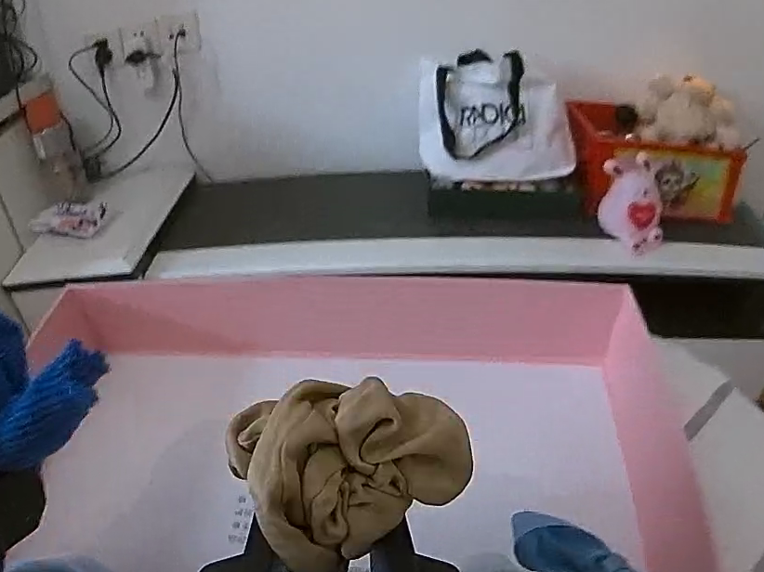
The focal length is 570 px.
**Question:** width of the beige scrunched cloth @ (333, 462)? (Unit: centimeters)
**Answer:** 3.9 cm

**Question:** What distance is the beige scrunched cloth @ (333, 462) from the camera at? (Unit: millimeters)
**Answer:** 100 mm

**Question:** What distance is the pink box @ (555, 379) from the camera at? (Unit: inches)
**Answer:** 10.1 in

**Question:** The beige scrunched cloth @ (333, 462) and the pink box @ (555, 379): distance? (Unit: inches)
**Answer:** 7.6 in

